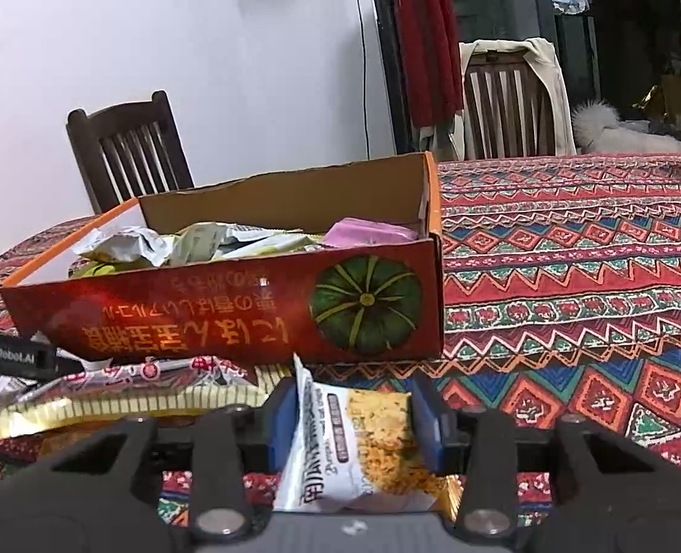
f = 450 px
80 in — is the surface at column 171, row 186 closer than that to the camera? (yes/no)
yes
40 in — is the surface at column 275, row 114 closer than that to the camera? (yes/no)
no
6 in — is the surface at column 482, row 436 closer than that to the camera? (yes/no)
yes
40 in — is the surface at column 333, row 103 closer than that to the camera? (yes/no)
no
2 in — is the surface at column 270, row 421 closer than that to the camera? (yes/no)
no
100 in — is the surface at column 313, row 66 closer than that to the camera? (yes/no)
yes
